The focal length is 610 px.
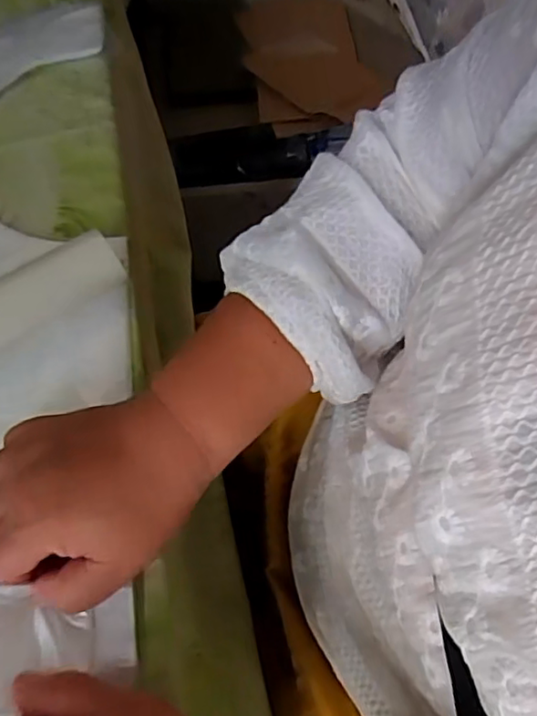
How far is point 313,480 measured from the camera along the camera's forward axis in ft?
1.436

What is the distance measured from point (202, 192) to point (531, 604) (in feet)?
2.770

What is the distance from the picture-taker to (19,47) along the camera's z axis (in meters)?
0.511

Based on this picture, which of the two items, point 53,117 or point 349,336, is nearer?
point 349,336

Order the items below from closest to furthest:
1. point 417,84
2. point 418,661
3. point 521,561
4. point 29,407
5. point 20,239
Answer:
point 521,561
point 418,661
point 417,84
point 29,407
point 20,239

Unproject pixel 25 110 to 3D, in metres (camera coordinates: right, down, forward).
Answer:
(-0.194, -0.200, 0.496)

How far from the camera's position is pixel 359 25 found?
3.262 feet

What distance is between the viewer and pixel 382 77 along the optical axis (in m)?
1.001

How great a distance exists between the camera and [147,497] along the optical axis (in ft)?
1.015

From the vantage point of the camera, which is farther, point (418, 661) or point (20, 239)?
point (20, 239)

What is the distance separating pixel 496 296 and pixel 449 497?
0.076m

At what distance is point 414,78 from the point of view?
0.322 meters

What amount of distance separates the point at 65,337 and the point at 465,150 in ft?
0.896

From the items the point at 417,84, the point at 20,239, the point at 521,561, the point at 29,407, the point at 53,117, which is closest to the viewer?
the point at 521,561

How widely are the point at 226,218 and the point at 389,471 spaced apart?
734 millimetres

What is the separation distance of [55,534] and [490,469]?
0.210 m

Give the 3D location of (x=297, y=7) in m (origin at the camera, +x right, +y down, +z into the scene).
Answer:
(0.050, -0.573, 0.969)

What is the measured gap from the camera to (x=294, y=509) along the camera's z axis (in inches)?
18.27

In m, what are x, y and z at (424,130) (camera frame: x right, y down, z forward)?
(0.081, -0.117, 0.302)

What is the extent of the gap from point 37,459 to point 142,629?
0.110 meters

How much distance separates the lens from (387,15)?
1046mm

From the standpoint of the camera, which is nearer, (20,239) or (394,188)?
(394,188)

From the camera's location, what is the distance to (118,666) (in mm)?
335
